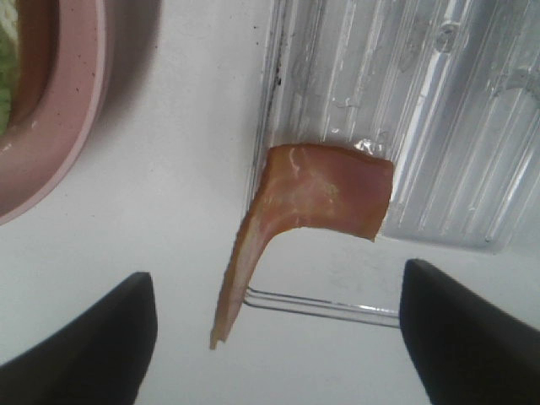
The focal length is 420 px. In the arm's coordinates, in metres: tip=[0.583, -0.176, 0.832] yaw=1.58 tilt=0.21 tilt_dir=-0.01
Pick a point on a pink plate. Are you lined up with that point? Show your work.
Pink plate: at (40, 148)
Where the gripper would land: (267, 169)
Error right in the picture ≈ -0.097 m
Error up in the picture ≈ 0.005 m
Picture right, in the arm's axes = (cos(yaw), sin(yaw)) = (cos(1.58), sin(1.58)) = (-0.009, 1.000)
Picture up, in the arm's axes = (-sin(yaw), cos(yaw)) = (-1.000, -0.009)
Move = error right × picture right + error up × picture up = -0.097 × (-0.009, 1.000) + 0.005 × (-1.000, -0.009) = (-0.004, -0.097) m
Target = tip + move = (0.583, -0.176) + (-0.004, -0.097) = (0.579, -0.273) m
Length of the move = √((-0.004)² + (-0.097)²) = 0.097 m
Lined up (within 0.02 m)? 0.097 ≥ 0.02, so no
